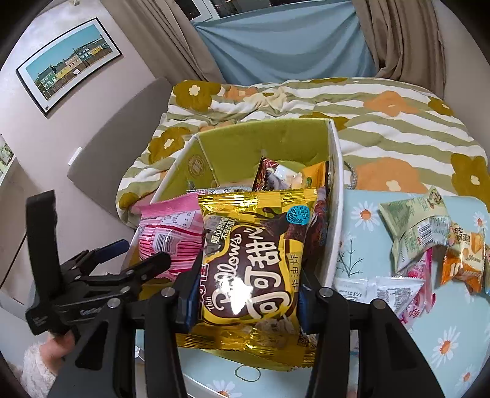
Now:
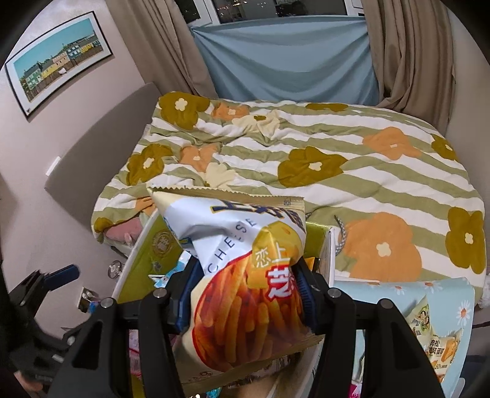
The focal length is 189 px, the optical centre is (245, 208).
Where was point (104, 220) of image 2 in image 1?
[129, 195]
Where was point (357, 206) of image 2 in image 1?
[363, 154]
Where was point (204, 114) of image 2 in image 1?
[217, 96]
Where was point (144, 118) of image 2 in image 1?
[159, 108]
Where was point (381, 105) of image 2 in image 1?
[378, 75]
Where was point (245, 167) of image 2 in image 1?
hidden
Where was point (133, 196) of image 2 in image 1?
[157, 169]
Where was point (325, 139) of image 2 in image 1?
[329, 105]
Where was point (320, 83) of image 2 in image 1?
[320, 62]
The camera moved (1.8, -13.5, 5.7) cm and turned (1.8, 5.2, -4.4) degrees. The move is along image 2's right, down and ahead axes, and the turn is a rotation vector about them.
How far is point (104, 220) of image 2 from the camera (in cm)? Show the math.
Match in image 1: (129, 195)
Lens distortion: too large to triangulate
Depth by eye ≈ 67.7 cm
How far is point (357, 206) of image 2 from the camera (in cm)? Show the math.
Match in image 1: (363, 154)
Lens distortion: too large to triangulate
Depth by eye ≈ 51.3 cm
